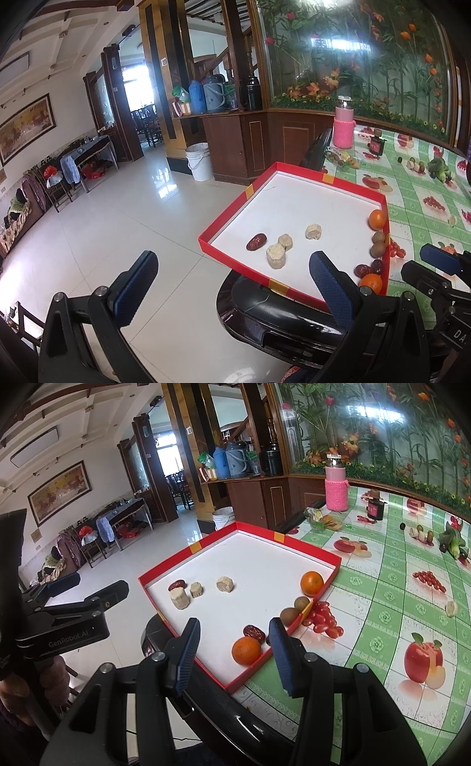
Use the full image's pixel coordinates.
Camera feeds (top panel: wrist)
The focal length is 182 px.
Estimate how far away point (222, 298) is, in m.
0.223
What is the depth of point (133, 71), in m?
3.426
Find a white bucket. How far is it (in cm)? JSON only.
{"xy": [199, 162], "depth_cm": 190.1}
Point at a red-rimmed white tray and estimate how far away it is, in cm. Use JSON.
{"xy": [229, 216], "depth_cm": 29.3}
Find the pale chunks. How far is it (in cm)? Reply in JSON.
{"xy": [276, 255], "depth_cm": 21.0}
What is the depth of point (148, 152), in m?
3.394
